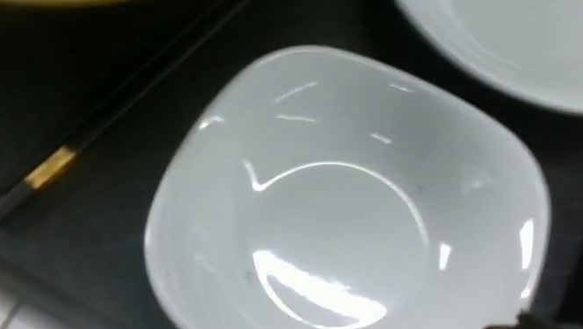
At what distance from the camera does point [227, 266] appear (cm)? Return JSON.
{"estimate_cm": 28.5}

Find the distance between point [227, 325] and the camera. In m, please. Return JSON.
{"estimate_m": 0.266}

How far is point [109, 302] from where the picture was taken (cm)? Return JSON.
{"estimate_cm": 28.7}

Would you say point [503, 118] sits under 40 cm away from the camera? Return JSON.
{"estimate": true}

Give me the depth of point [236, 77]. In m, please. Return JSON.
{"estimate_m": 0.298}

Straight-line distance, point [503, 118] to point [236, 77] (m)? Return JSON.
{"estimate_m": 0.111}

